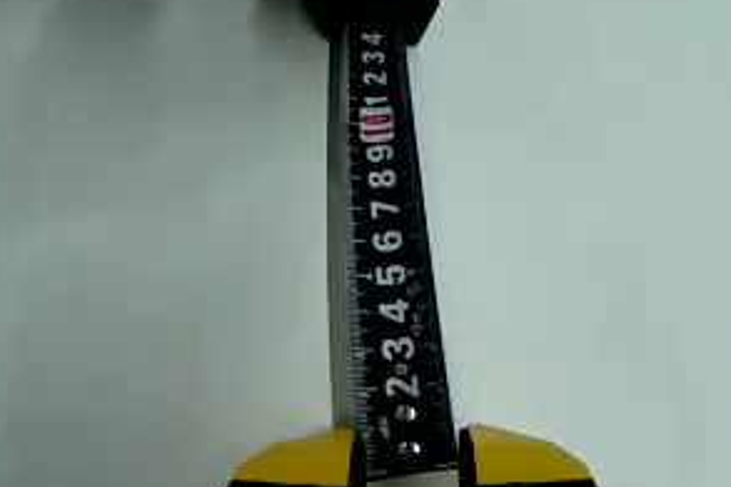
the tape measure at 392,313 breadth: 22 mm
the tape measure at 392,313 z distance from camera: 127 mm
